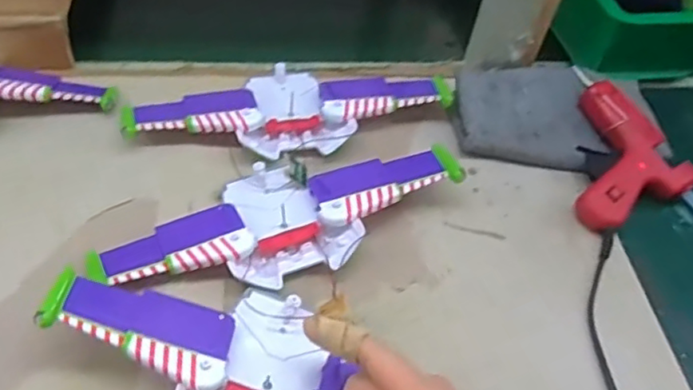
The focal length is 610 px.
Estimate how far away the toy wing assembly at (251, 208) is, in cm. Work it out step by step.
Edges: (90, 253), (462, 179)
True size ~ 29.5 cm
Apparent size = sqrt((462 - 90)**2 + (253 - 179)**2) = 379 px
Distance = focal length * true size / apparent size = 610 * 29.5 / 379 = 47.5 cm
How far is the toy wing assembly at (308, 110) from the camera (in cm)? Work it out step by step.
Edges: (122, 108), (449, 106)
True size ~ 29.7 cm
Apparent size = sqrt((449 - 122)**2 + (108 - 106)**2) = 327 px
Distance = focal length * true size / apparent size = 610 * 29.7 / 327 = 55.4 cm
